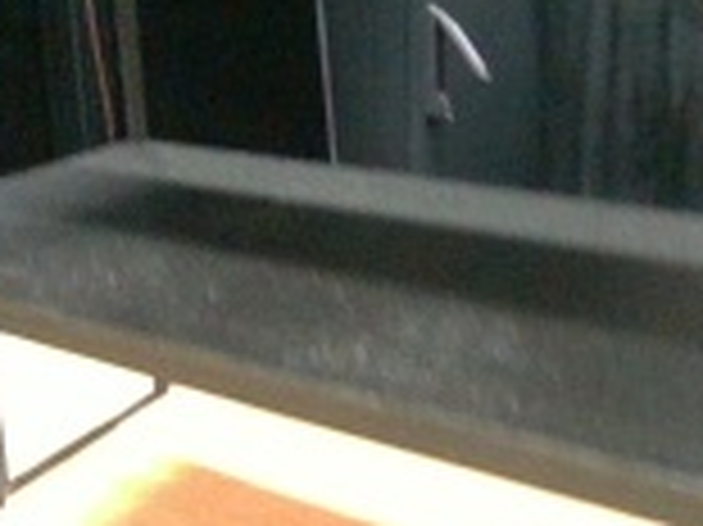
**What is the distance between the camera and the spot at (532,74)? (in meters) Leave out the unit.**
2.26

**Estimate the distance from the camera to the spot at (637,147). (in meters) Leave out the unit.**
2.26

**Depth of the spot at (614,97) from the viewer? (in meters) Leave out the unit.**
2.25

